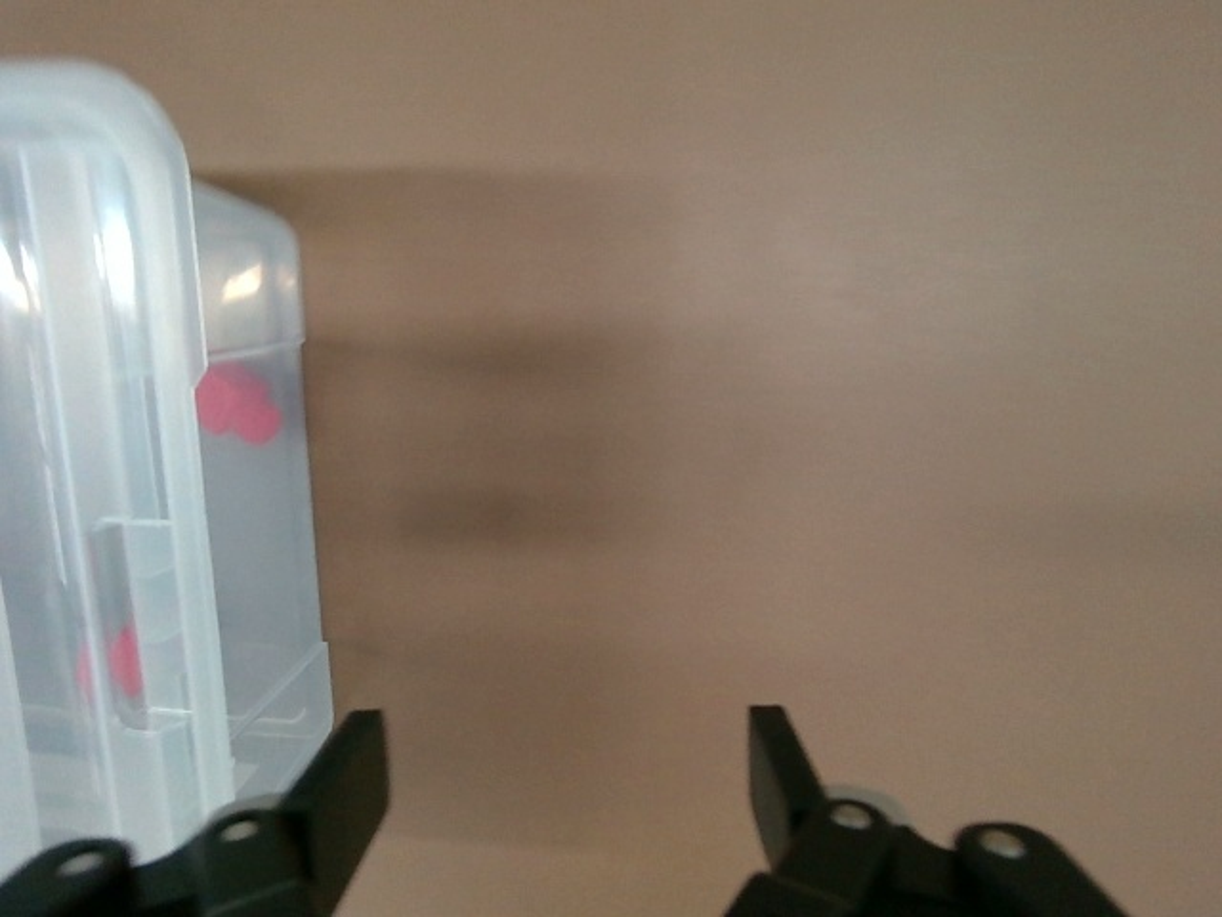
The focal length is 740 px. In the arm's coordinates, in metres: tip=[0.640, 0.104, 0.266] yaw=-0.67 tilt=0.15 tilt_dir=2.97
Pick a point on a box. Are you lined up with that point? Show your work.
Box: at (167, 677)
Spot straight below the gripper: (653, 478)
Offset right in the image ~ -0.182 m
Offset up in the image ~ -0.049 m
Image right, in the arm's axes = (cos(yaw), sin(yaw)) = (cos(-0.67), sin(-0.67)) = (0.784, -0.621)
Image up, in the arm's axes = (-sin(yaw), cos(yaw)) = (0.621, 0.784)
Move = offset right * image right + offset up * image up = -0.182 * (0.784, -0.621) + (-0.049) * (0.621, 0.784) = (-0.173, 0.075) m
New position = tip + move = (0.640, 0.104) + (-0.173, 0.075) = (0.467, 0.179) m
Distance to move = sqrt((-0.173)**2 + 0.075**2) = 0.189 m
Lined up (within 0.02 m)? 0.189 >= 0.02, so no
